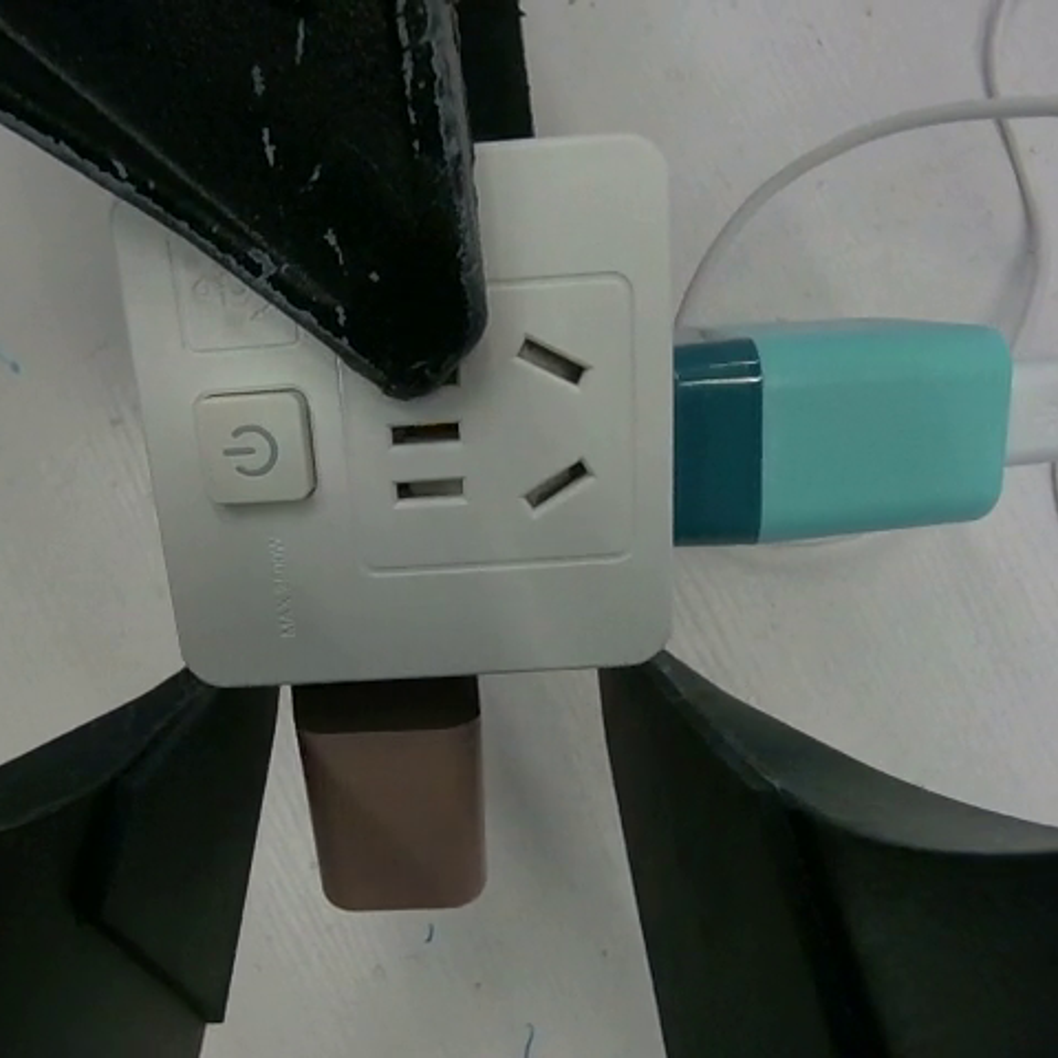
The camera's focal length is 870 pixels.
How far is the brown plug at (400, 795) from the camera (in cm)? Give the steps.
Physical size: about 2.5 cm
Edge pixels: (309, 800), (483, 791)
Size in the image = sqrt((483 - 309)^2 + (800 - 791)^2) = 174 px
Depth = focal length * physical size / size in the image = 870 * 2.5 / 174 = 12.5 cm
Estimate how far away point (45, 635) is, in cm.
25.6
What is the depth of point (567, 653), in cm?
10.1
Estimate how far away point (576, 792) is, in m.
0.245
